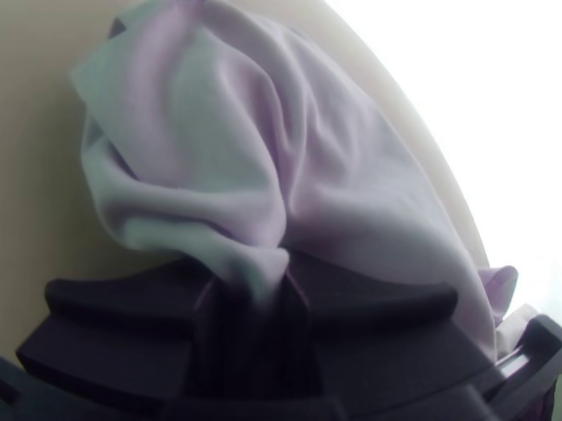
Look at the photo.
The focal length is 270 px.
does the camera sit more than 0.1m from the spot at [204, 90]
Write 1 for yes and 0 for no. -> 0
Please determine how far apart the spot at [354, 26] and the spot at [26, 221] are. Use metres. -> 0.408m.
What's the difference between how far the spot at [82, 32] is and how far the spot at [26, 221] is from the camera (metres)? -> 0.029m.
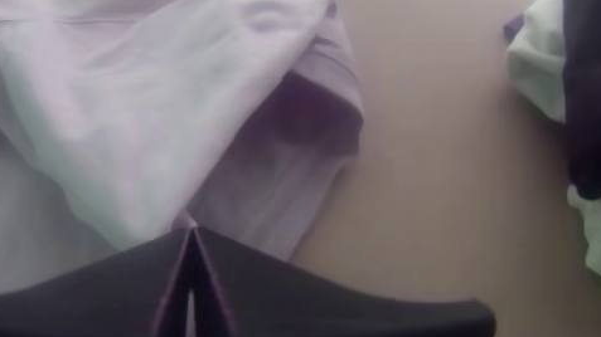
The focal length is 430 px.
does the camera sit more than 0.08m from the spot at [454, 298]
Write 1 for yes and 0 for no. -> 1
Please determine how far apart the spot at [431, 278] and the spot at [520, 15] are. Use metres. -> 0.221m.
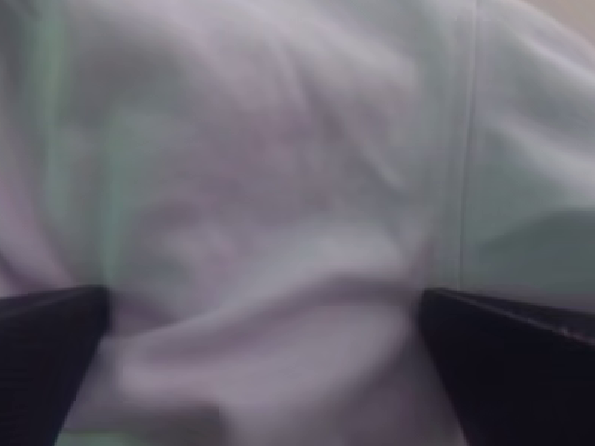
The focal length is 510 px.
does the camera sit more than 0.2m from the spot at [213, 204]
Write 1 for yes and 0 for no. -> 0
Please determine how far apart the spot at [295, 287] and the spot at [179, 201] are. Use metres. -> 0.028m.
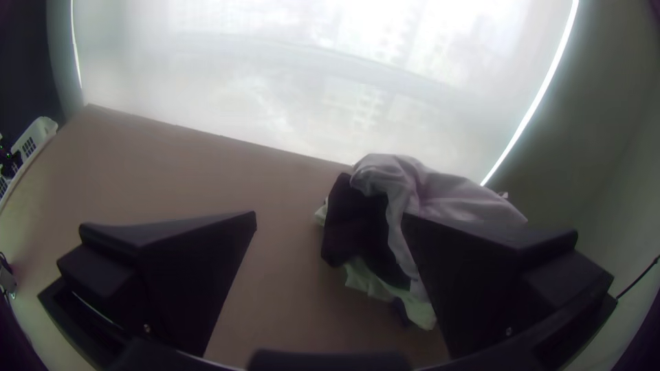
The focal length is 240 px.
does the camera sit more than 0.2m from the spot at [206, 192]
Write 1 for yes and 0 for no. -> 1
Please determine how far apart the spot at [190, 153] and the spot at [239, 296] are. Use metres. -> 0.347m.
